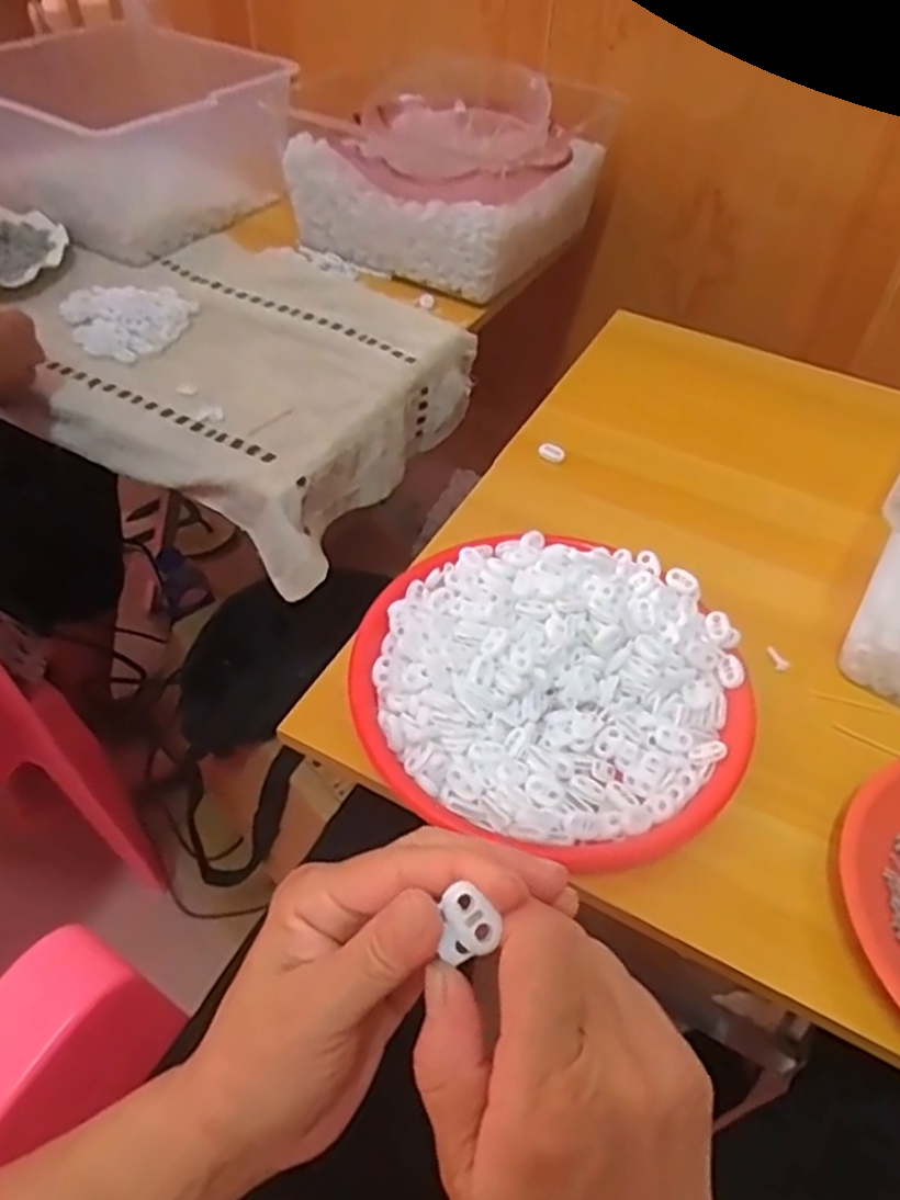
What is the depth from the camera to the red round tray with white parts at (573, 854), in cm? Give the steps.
Edges: (368, 608), (709, 823)
Real span parallel to the image plane ≈ 25.2 cm
Span in the image = √((709 - 368)² + (823 - 608)²) = 403 px
Focal length ≈ 800 px
Distance = focal length · real span / span in the image = 800 · 25.2 / 403 = 50.0 cm
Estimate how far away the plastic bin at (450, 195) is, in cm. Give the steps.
Edges: (282, 163), (603, 163)
Real span parallel to the image plane ≈ 36.2 cm
Span in the image = 603 - 282 = 321 px
Distance = focal length · real span / span in the image = 800 · 36.2 / 321 = 90.2 cm
